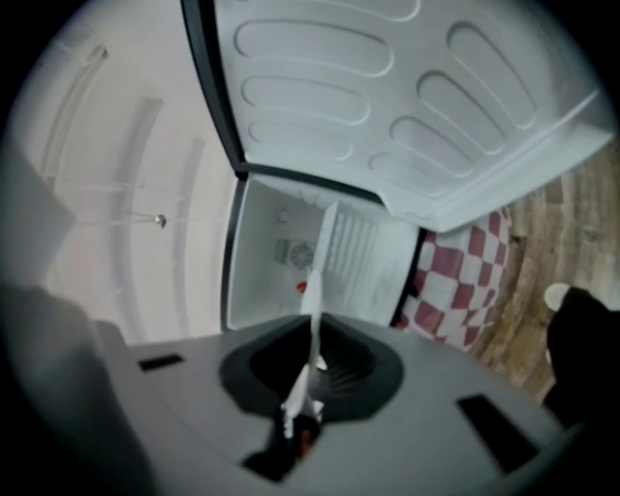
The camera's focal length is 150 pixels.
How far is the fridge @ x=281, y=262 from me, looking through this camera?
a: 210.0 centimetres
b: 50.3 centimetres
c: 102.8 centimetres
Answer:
b
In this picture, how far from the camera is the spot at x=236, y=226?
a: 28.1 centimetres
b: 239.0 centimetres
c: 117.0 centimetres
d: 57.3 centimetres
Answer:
a
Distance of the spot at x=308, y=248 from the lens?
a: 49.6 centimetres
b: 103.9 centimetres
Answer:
a
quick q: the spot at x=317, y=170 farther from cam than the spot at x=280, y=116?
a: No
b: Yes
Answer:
b
